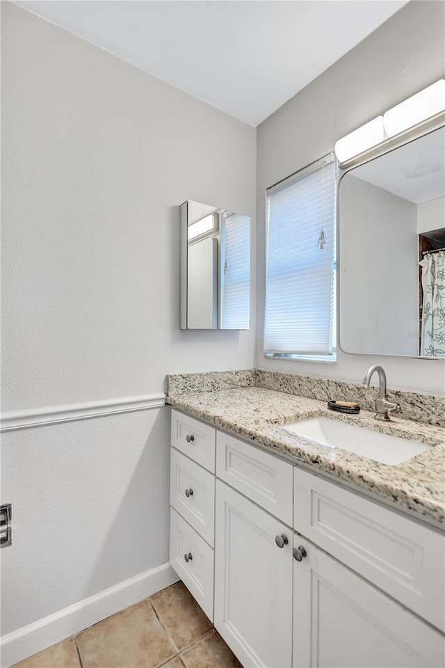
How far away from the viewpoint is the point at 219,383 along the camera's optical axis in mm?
1737

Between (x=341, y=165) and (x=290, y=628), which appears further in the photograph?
(x=341, y=165)

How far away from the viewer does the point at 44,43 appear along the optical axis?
4.10 ft

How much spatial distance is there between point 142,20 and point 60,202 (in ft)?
2.57

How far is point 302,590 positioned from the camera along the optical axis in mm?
866

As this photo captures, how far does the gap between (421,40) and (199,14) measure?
32.7 inches

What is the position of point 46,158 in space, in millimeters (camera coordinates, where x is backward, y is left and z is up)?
(-1254, 693, 690)

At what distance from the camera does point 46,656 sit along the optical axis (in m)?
1.21

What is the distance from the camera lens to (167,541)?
5.16 feet

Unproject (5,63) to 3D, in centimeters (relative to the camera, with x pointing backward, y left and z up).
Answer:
(-117, 79, 99)

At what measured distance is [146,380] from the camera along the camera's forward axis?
1507 millimetres

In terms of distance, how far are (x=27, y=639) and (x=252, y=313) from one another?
5.63 feet

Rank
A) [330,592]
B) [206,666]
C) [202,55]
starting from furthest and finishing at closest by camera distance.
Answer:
[202,55], [206,666], [330,592]

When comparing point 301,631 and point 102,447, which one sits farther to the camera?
point 102,447

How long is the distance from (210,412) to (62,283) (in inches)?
31.0

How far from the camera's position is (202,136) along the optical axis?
66.5 inches

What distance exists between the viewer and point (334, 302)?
1.48m

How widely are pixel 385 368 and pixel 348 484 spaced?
65 centimetres

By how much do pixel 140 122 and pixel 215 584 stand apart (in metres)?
1.98

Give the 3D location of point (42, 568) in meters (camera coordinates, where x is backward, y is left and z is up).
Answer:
(-1.25, 0.71, -0.92)

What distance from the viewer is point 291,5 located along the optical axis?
3.93ft

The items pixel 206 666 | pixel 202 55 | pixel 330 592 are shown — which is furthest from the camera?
pixel 202 55

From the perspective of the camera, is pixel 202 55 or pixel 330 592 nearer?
pixel 330 592
